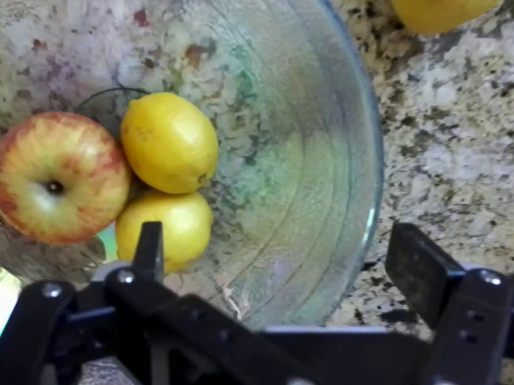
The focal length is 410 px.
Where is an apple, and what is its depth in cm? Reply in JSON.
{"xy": [60, 168], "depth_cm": 23.2}
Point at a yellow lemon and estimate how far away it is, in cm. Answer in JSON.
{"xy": [430, 17], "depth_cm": 22.2}
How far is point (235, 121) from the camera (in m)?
0.292
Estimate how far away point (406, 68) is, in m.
0.275
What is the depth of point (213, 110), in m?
0.289
